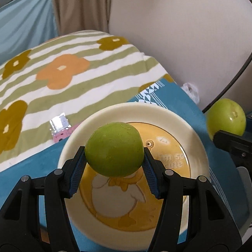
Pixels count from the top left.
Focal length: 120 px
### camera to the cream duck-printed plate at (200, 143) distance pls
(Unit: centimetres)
The depth is 15.3 cm.

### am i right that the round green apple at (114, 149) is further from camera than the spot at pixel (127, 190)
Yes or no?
No.

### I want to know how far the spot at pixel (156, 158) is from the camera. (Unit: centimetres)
The spot at pixel (156, 158) sits about 16.6 cm away.

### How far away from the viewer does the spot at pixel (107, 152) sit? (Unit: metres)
I'd estimate 0.089 m.

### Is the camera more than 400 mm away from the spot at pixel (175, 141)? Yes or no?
No.

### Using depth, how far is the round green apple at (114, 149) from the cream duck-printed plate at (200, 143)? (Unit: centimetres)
Around 13.8 cm, point to point.

